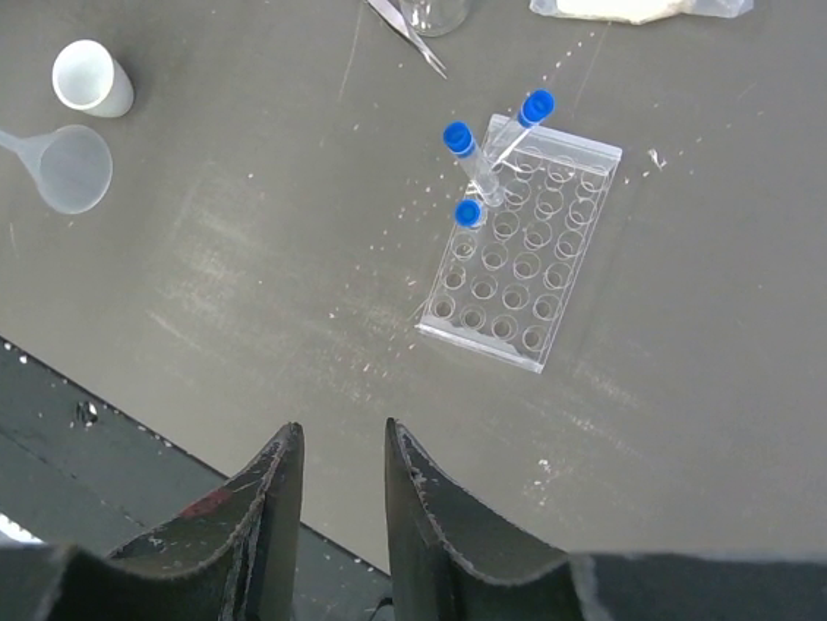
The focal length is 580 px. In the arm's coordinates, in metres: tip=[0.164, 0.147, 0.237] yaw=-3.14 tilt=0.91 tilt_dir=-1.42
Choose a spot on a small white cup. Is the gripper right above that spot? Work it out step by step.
Small white cup: at (90, 81)
Where the gripper would land: (415, 395)
Error right in the picture ≈ -0.214 m
Error up in the picture ≈ 0.206 m
Picture right, in the arm's axes = (cos(yaw), sin(yaw)) = (cos(-3.14), sin(-3.14)) = (-1.000, -0.002)
Picture up, in the arm's axes = (-sin(yaw), cos(yaw)) = (0.002, -1.000)
Move = error right * picture right + error up * picture up = -0.214 * (-1.000, -0.002) + 0.206 * (0.002, -1.000) = (0.214, -0.206) m
New position = tip + move = (0.164, 0.147) + (0.214, -0.206) = (0.378, -0.059) m
Distance to move = sqrt(0.214^2 + (-0.206)^2) = 0.297 m
Lined up (within 0.02 m)? 0.297 >= 0.02, so no
